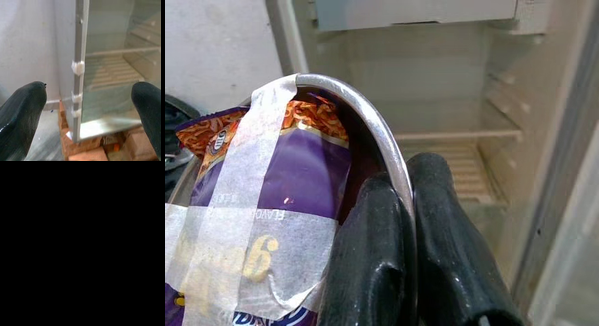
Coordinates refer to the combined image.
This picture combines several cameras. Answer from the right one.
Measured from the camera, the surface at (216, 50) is 83 cm away.
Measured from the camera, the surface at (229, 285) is 10 cm away.
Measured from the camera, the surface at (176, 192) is 16 cm away.
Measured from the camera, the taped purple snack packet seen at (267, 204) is 10 cm away.
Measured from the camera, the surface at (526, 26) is 42 cm away.
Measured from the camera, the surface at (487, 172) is 67 cm away.
